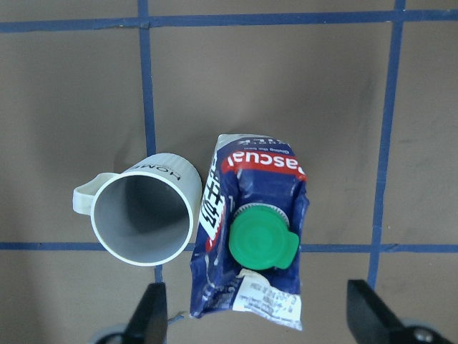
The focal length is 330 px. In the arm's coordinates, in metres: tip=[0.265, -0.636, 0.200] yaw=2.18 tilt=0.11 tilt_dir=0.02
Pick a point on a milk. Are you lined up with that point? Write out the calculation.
Milk: at (251, 236)
Going straight down, the gripper lands at: (255, 284)
Error right in the picture ≈ -0.002 m
Error up in the picture ≈ 0.025 m
Picture right, in the arm's axes = (cos(yaw), sin(yaw)) = (cos(2.18), sin(2.18)) = (-0.572, 0.820)
Picture up, in the arm's axes = (-sin(yaw), cos(yaw)) = (-0.820, -0.572)
Move = error right × picture right + error up × picture up = -0.002 × (-0.572, 0.820) + 0.025 × (-0.820, -0.572) = (-0.019, -0.016) m
Target = tip + move = (0.265, -0.636) + (-0.019, -0.016) = (0.246, -0.652) m
Length of the move = √((-0.019)² + (-0.016)²) = 0.025 m
Lined up (within 0.02 m)? 0.025 ≥ 0.02, so no
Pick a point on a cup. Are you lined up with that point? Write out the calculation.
Cup: at (143, 218)
Going straight down, the gripper lands at: (255, 284)
Error right in the picture ≈ -0.115 m
Error up in the picture ≈ -0.022 m (as if seen from straight overhead; perspective puts the point's pixel above the landing spot)
Picture right, in the arm's axes = (cos(yaw), sin(yaw)) = (cos(2.18), sin(2.18)) = (-0.572, 0.820)
Picture up, in the arm's axes = (-sin(yaw), cos(yaw)) = (-0.820, -0.572)
Move = error right × picture right + error up × picture up = -0.115 × (-0.572, 0.820) + (-0.022) × (-0.820, -0.572) = (0.084, -0.082) m
Target = tip + move = (0.265, -0.636) + (0.084, -0.082) = (0.349, -0.718) m
Length of the move = √(0.084² + (-0.082)²) = 0.117 m
Lined up (within 0.02 m)? 0.117 ≥ 0.02, so no
